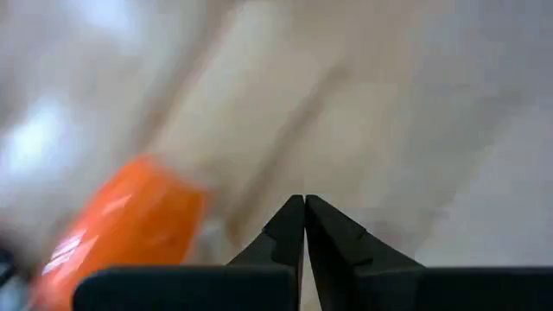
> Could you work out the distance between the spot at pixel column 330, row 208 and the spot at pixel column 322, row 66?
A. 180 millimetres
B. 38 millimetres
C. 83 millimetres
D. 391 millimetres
A
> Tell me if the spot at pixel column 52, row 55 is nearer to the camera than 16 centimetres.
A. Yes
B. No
B
